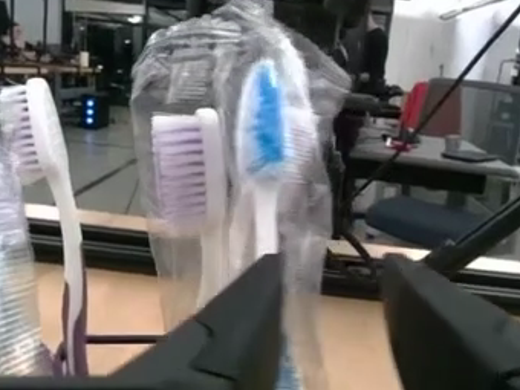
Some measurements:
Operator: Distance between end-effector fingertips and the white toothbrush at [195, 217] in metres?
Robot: 0.047
